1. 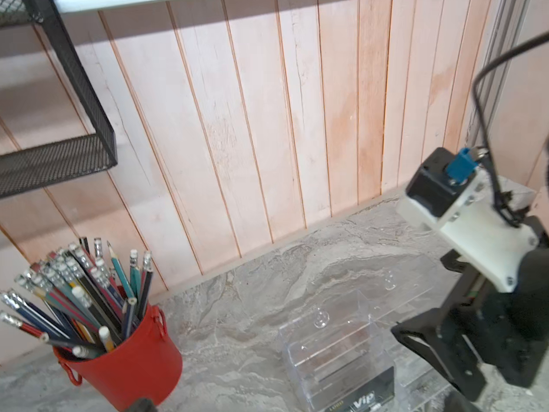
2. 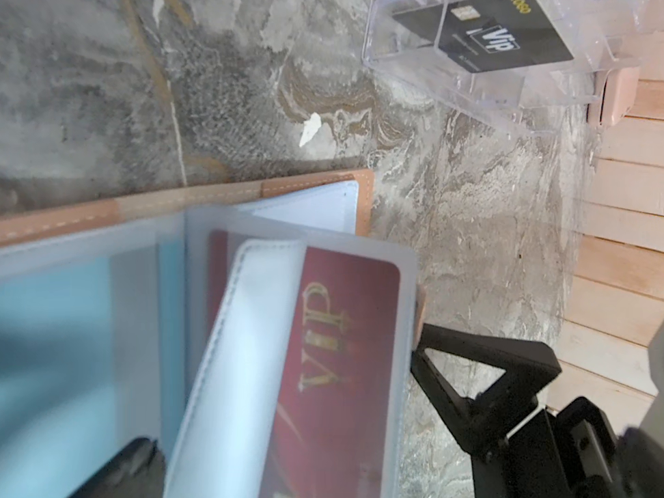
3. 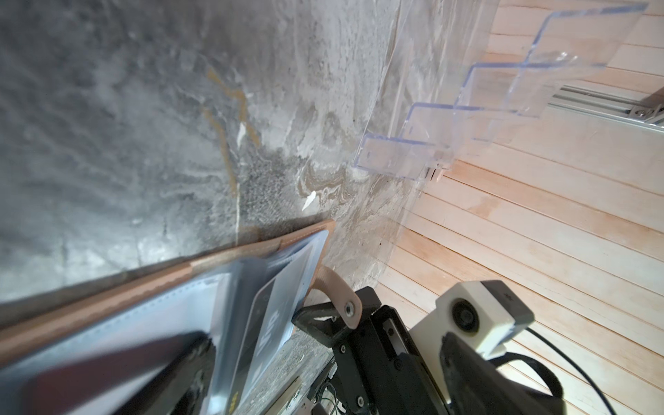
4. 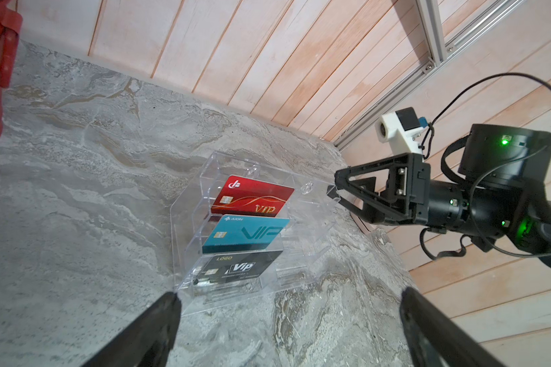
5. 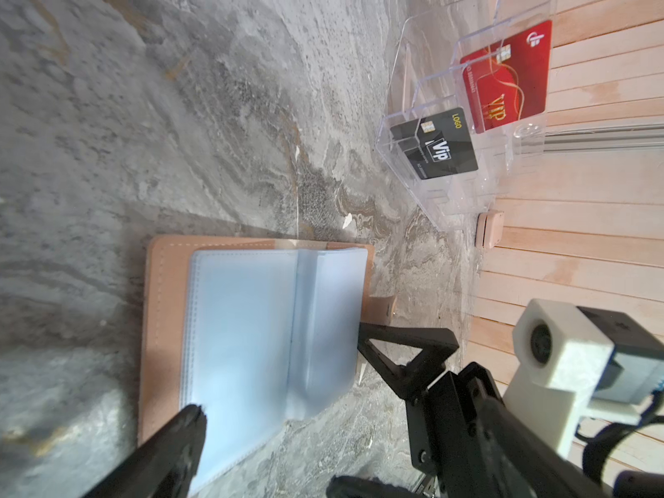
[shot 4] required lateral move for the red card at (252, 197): left
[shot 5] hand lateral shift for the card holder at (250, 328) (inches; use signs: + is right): -1.6
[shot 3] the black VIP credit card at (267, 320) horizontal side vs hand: left
